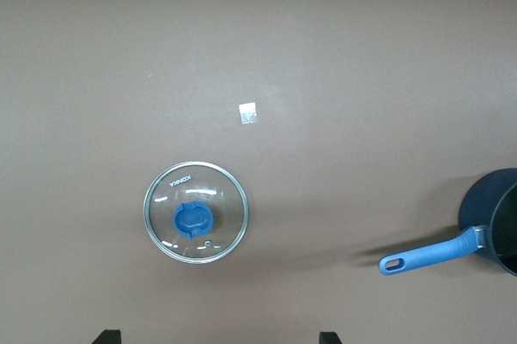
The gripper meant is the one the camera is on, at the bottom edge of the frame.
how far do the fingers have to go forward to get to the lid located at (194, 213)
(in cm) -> 34.6
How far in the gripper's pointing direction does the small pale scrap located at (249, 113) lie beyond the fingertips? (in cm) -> 38.0
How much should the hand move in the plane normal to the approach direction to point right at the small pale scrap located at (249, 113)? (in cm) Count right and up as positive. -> +2.0, +18.3
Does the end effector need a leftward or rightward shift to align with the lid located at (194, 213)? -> left
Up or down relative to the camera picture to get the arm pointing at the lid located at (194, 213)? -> up
